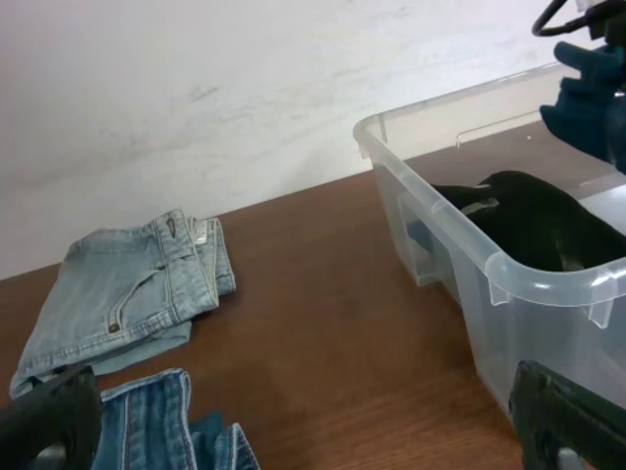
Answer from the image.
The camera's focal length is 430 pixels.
1. Measure how far the point at (371, 106) and the point at (103, 377) are from each other. Measure in cm. Roughly is fine. Just the number.
47
2. Does the point at (505, 218) lie farther from the camera than the point at (219, 186)? Reply YES or NO.
NO
3. the depth at the point at (624, 413), in cm? Roughly is fine. Just the number.
7
